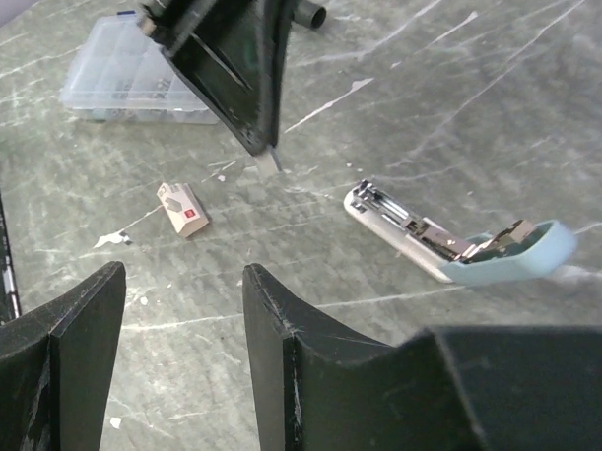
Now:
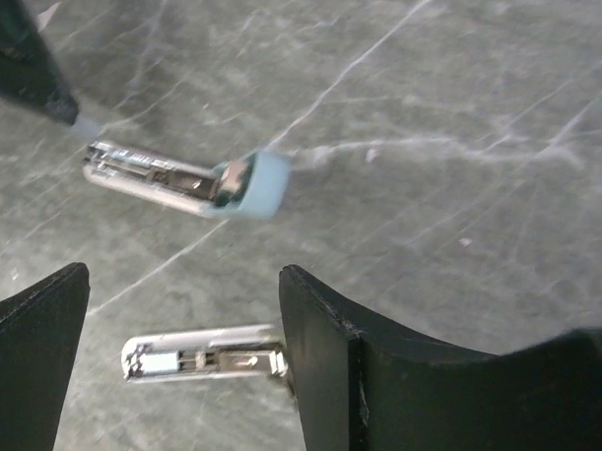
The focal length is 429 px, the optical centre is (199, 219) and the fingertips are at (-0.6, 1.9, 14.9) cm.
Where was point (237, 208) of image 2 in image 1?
[517, 256]
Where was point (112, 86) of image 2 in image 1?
[392, 150]
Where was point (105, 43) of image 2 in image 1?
[399, 118]
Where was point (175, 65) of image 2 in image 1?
[455, 153]
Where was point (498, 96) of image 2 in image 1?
out of view
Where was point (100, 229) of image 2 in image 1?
[334, 249]
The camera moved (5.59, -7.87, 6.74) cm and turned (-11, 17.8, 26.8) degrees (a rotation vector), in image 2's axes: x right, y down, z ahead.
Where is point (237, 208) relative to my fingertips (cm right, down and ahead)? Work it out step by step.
In image 1: (517, 256)
Lens distortion: small
Without the rotation = (517, 256) rotated by (11, -17.8, -26.8) degrees = (322, 75)
Parallax in y = 75 − 208 = -133 px
Pixels from centre = 75 − 219 = -144 px
Depth = (focal length × move down − pixels from centre × move ahead) / parallax = (429 × (-7.87) − (-144) × 6.74) / (-133) = (-3376.23 − (-970.56)) / (-133) = -2405.67 / (-133) = 18.1 cm
Right of the camera = (x − centre x) × depth / focal length = (237 − 199) × 18.1 / 429 = 1.6 cm
Down from the camera = (y − centre y) × depth / focal length = (208 − 219) × 18.1 / 429 = -0.5 cm
From the fingertips = (right, down, depth) − fingertips = (1.6, -0.5, 18.1) − (-0.6, 1.9, 14.9) = (2.2, -2.4, 3.2) cm
Between the fingers? no
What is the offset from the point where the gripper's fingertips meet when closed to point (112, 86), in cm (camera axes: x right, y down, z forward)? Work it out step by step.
In image 1: (392, 150)
Lens distortion: small
Without the rotation = (392, 150) rotated by (11, -17.8, -26.8) degrees = (190, 22)
Parallax in x = 190 − 112 = 78 px
Pixels from centre = 190 − 199 = -9 px
Depth = (focal length × move right − pixels from centre × move ahead) / parallax = (429 × 5.59 − (-9) × 6.74) / 78 = (2398.11 − (-60.66)) / 78 = 2458.77 / 78 = 31.5 cm
Right of the camera = (x − centre x) × depth / focal length = (112 − 199) × 31.5 / 429 = -6.4 cm
Down from the camera = (y − centre y) × depth / focal length = (86 − 219) × 31.5 / 429 = -9.8 cm
From the fingertips = (right, down, depth) − fingertips = (-6.4, -9.8, 31.5) − (-0.6, 1.9, 14.9) = (-5.8, -11.7, 16.6) cm
Between the fingers? no
